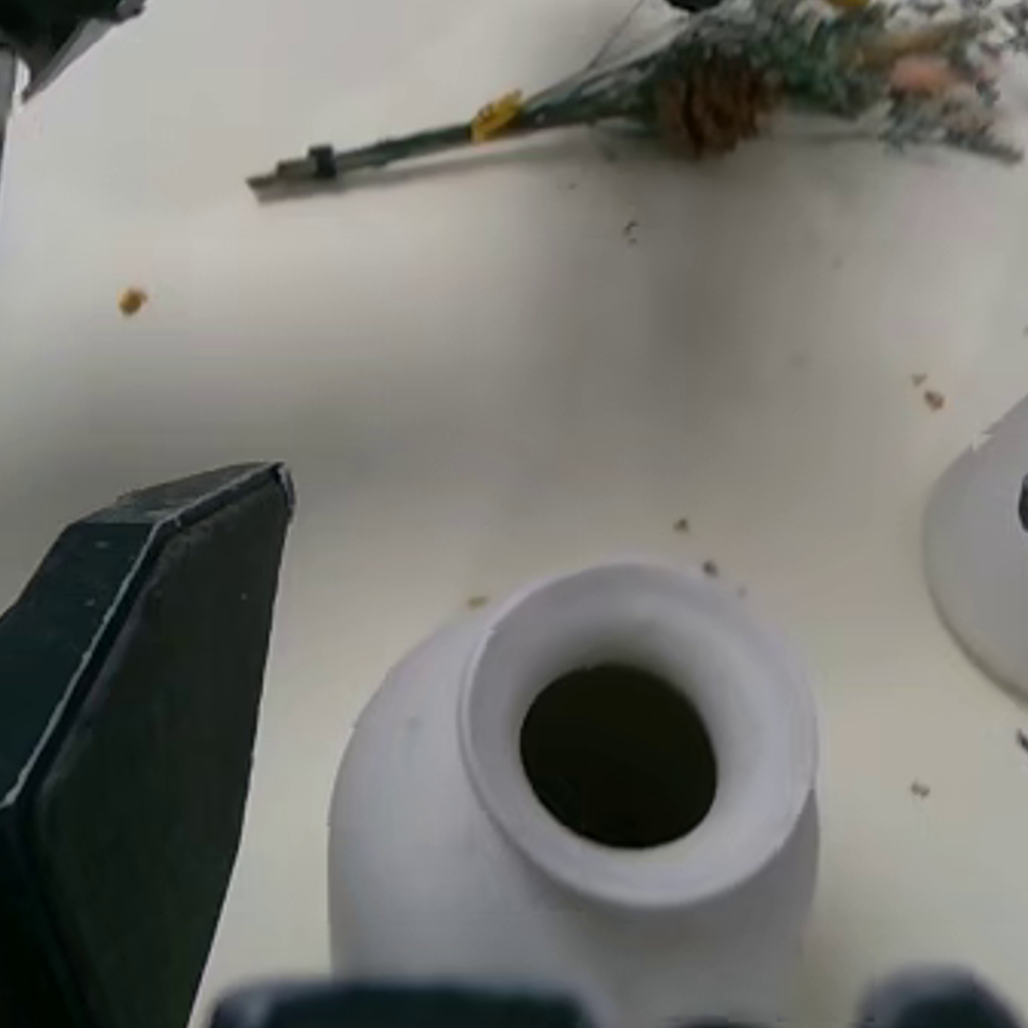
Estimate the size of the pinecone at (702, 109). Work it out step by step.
Actual span ~ 3.7 cm
Endpoints: (666, 136), (760, 68)
Apparent span = sqrt((760 - 666)**2 + (136 - 68)**2) = 116 px
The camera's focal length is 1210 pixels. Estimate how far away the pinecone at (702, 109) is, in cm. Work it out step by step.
Distance from the camera = focal length * actual span / apparent span = 1210 * 3.7 / 116 = 38.6 cm
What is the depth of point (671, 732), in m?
0.17
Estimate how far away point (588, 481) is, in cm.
33.1
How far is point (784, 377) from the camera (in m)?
0.36
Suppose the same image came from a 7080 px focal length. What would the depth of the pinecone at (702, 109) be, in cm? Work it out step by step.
Distance from the camera = focal length * actual span / apparent span = 7080 * 3.7 / 116 = 225.8 cm
